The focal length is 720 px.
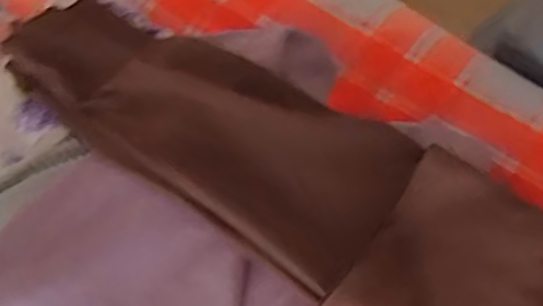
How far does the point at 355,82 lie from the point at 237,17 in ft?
0.45

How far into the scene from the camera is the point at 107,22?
617 mm

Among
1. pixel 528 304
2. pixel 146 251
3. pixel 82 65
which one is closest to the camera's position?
pixel 528 304

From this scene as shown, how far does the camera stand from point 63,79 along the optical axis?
0.58m

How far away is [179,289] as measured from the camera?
1.512 ft

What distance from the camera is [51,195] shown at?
1.669 feet

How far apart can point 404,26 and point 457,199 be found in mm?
319

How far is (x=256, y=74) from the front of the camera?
537 mm

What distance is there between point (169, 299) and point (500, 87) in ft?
1.34

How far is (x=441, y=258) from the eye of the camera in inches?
16.87

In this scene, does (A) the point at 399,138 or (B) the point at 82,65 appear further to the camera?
(B) the point at 82,65

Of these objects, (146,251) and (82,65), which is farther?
(82,65)

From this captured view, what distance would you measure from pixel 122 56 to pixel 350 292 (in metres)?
0.28

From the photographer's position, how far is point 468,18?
48.61 inches

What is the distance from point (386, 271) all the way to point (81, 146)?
0.26 meters

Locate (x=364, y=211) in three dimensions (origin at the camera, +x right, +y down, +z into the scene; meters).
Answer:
(0.060, 0.038, 0.461)

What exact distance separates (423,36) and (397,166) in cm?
28.4

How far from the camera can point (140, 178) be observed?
49.4 cm

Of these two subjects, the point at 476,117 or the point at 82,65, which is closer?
the point at 82,65

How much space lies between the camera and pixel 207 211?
0.48m

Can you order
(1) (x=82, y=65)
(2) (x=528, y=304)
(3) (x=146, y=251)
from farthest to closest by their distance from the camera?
(1) (x=82, y=65) > (3) (x=146, y=251) > (2) (x=528, y=304)

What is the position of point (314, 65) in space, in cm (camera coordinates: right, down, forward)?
(3.6, -7.0, 57.9)

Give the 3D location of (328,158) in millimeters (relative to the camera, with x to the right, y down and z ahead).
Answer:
(39, 4, 483)
